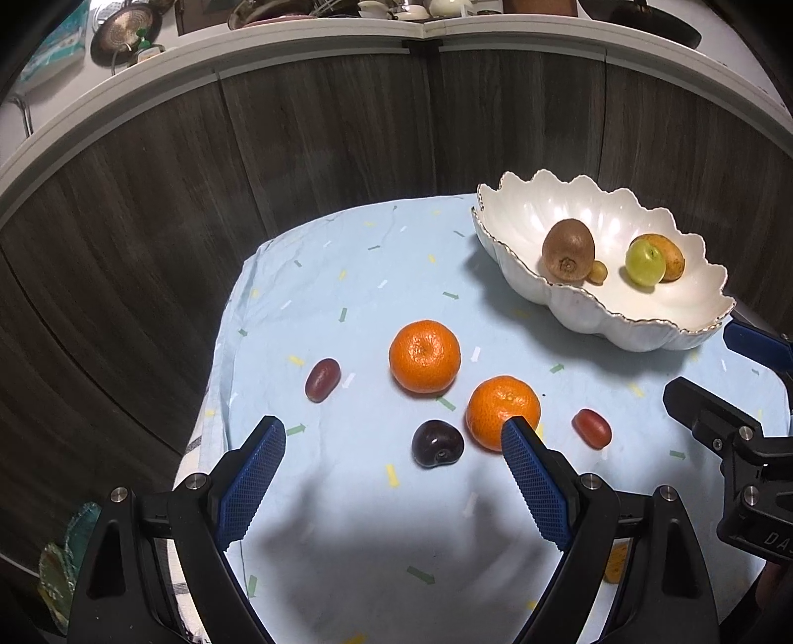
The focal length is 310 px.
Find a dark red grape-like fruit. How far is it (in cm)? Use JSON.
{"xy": [439, 444], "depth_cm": 15.9}
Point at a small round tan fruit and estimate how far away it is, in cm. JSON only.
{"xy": [598, 273], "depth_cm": 24.2}
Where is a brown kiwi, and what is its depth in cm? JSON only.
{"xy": [568, 246], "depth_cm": 22.9}
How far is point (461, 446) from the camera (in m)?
0.165
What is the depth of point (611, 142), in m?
0.336
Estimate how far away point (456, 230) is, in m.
0.354
